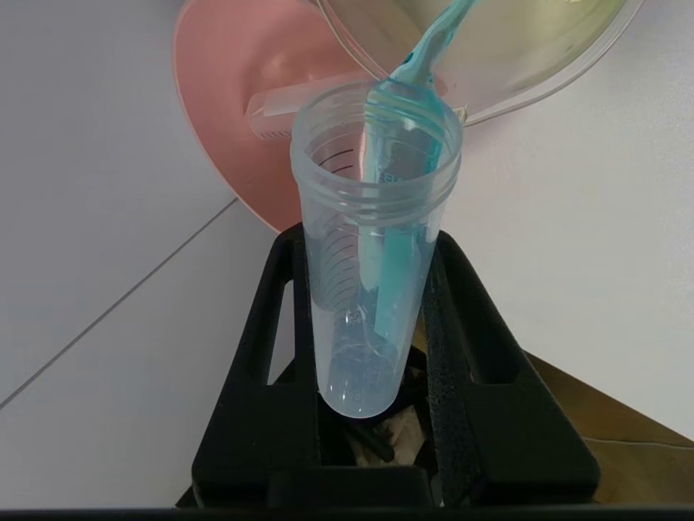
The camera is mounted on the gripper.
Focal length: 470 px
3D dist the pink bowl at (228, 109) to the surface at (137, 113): 8 cm
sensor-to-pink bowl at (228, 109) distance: 27 cm
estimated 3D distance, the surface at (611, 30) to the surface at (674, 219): 17 cm
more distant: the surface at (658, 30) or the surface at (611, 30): the surface at (658, 30)
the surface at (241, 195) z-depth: 29 cm
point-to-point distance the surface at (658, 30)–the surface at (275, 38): 17 cm
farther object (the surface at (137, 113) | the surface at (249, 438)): the surface at (137, 113)
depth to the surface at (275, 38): 25 cm
